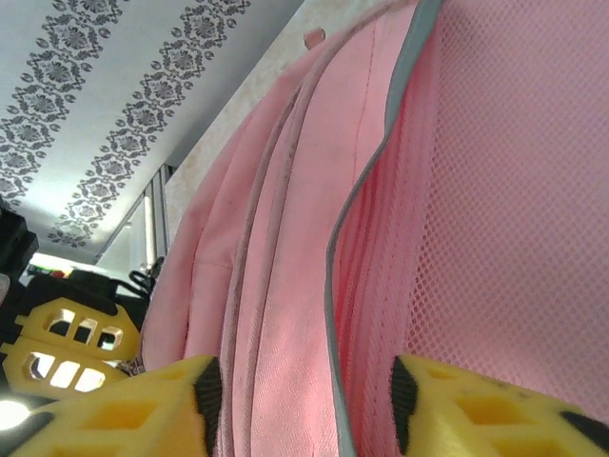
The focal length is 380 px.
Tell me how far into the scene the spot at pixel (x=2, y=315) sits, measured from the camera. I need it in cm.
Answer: 14.4
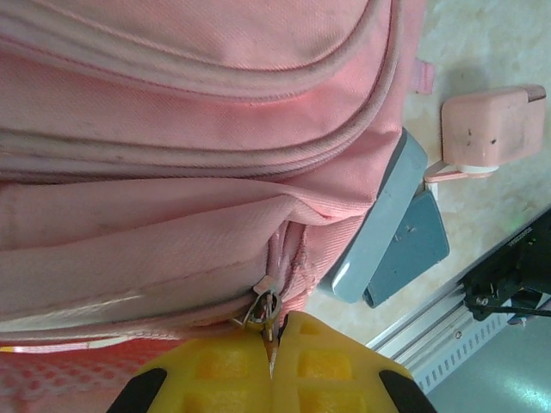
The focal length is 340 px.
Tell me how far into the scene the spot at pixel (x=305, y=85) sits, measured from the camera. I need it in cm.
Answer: 8.9
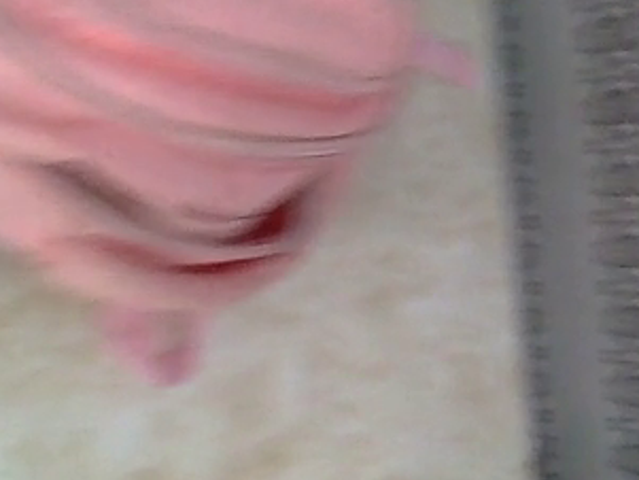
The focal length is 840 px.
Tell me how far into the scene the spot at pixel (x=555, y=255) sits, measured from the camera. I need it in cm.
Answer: 73.6
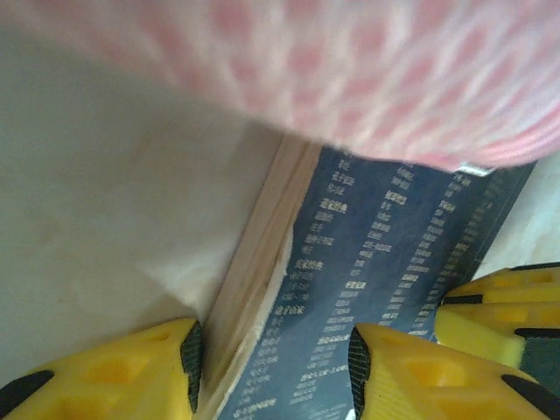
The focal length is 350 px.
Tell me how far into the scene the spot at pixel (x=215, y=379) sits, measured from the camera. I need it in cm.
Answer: 9.2
